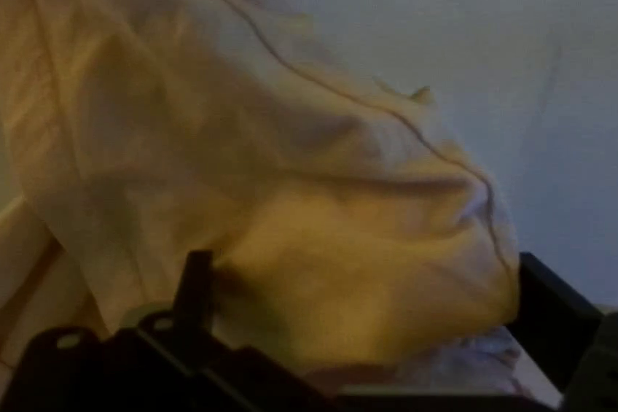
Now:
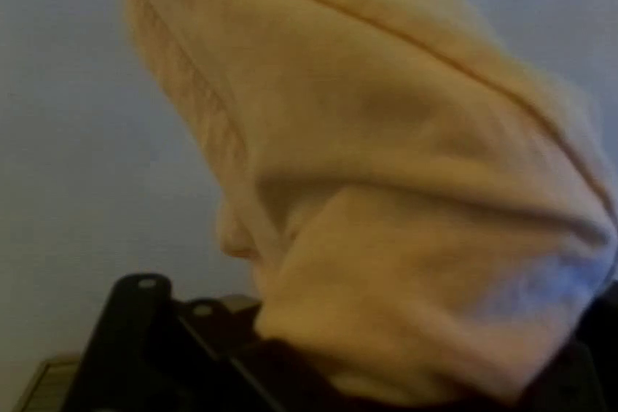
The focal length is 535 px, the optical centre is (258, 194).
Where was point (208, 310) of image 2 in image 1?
on the gripper
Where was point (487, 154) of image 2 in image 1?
moved
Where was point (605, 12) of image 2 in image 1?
out of view
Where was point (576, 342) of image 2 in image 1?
on the gripper
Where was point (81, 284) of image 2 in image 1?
out of view
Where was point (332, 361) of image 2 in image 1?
on the gripper
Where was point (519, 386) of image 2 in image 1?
on the gripper
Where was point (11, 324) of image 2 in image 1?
out of view
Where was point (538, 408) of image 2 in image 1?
on the gripper
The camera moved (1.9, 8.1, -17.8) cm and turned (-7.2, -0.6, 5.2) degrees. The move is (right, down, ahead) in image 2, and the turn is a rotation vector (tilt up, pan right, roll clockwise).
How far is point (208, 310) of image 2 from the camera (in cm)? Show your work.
Match in image 1: it moves with the camera, so can't triangulate
Depth by eye ~ 11.9 cm
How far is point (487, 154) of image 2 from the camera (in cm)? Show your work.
Match in image 1: it moved, so can't triangulate
Depth by eye ~ 10.4 cm
